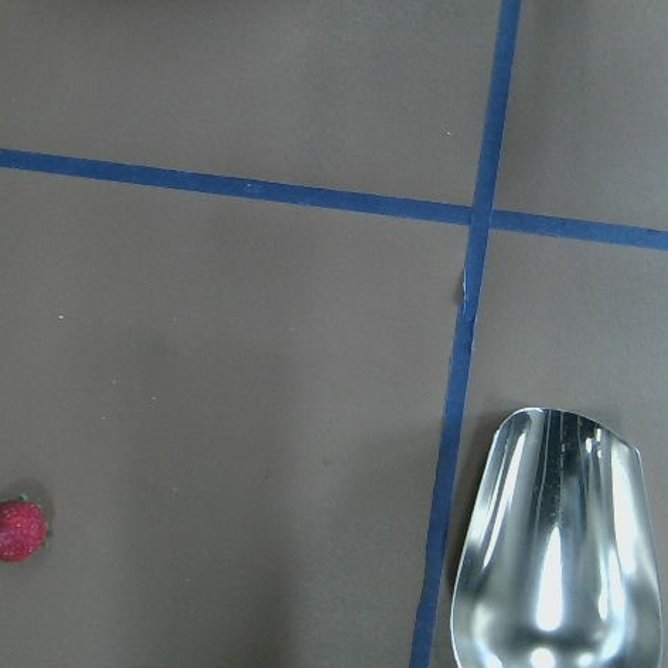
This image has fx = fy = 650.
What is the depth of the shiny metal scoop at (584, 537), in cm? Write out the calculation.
Physical span ~ 9.2 cm
Opposite edges: (466, 537), (651, 537)
Span in the image = 651 - 466 = 185 px
Distance from the camera = focal length * physical span / span in the image = 650 * 9.2 / 185 = 32.3 cm
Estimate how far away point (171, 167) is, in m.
0.35
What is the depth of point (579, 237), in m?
0.34
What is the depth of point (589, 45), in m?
0.34
